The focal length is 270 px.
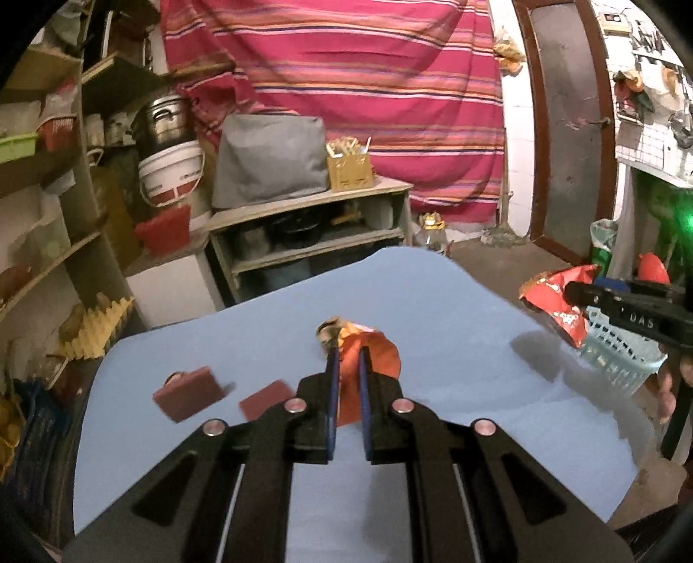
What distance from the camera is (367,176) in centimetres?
91.8

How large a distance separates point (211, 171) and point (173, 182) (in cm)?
19.2

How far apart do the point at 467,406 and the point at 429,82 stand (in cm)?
152.7

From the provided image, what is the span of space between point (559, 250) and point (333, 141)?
1598mm

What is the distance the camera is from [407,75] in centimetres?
104.7

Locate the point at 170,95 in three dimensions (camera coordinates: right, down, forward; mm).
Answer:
(-712, -765, 692)

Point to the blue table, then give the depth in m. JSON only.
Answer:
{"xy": [433, 303], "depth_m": 0.401}

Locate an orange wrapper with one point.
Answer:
[374, 361]

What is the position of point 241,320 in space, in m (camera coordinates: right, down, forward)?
(-0.176, 0.060, 0.421)

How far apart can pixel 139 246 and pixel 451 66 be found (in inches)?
72.17

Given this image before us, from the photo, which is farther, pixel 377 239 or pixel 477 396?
pixel 377 239

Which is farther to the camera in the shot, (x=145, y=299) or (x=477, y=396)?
(x=145, y=299)

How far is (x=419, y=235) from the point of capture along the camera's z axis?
1324 mm

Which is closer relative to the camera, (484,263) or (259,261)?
(259,261)

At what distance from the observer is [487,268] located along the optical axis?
141.5 centimetres

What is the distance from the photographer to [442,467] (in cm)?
4.7

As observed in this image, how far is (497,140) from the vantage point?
4.430 feet

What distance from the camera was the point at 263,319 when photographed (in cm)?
41.7

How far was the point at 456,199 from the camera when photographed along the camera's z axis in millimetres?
1469
